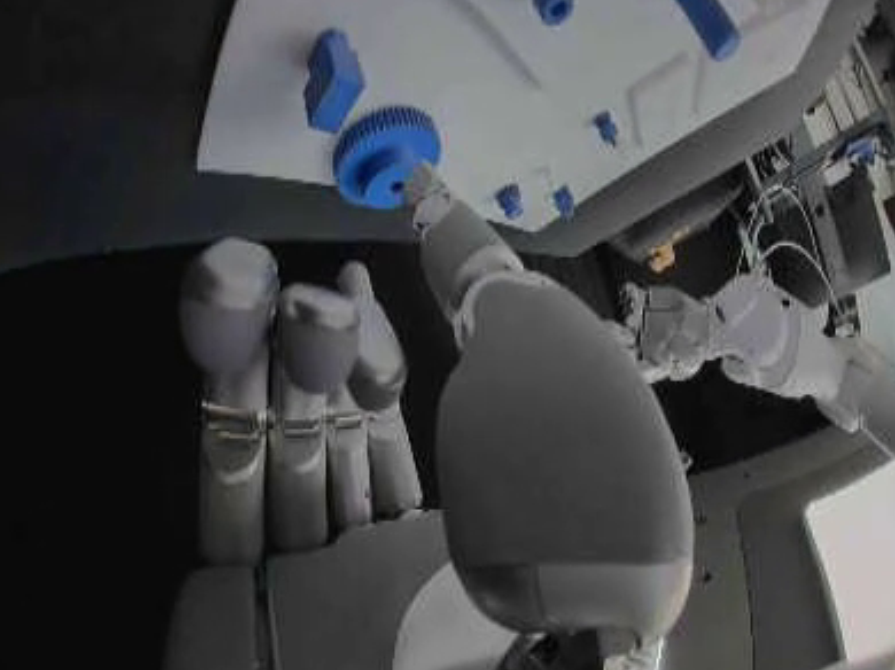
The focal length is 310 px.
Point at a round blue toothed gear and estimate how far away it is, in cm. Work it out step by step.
Position in the image: (375, 154)
Edges: (346, 199), (420, 111)
Span in pixels = sqrt((420 - 346)^2 + (199 - 111)^2) = 115 px
Physical span ≈ 5.4 cm
Depth = focal length * physical span / span in pixels = 310 * 5.4 / 115 = 14.6 cm
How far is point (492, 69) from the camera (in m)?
0.13
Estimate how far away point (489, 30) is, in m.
0.11
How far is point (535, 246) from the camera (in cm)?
50.3
